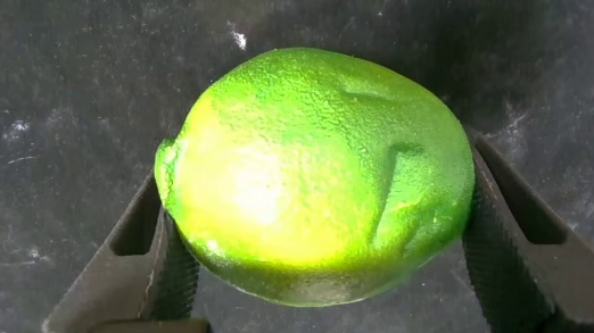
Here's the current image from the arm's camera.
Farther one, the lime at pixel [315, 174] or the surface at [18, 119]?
The more distant is the surface at [18, 119].

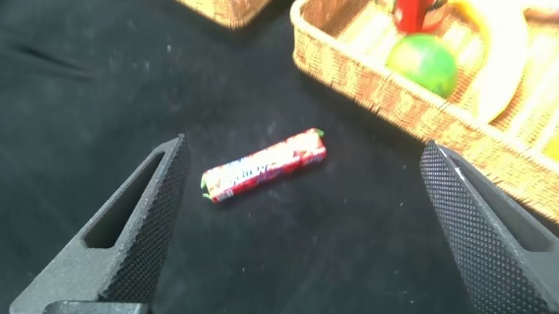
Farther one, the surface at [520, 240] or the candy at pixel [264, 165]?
The more distant is the candy at pixel [264, 165].

